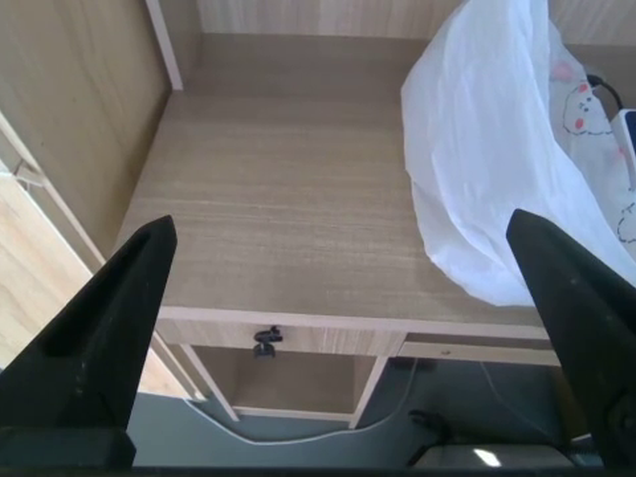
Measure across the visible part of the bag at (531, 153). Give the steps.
True span ≈ 22.3 cm
Opposite edges: (412, 196), (609, 126)
Apparent span = √((609 − 412)² + (196 − 126)²) = 209 px
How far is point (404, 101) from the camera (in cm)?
48.9
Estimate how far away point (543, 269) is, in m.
0.112
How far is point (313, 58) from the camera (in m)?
0.626
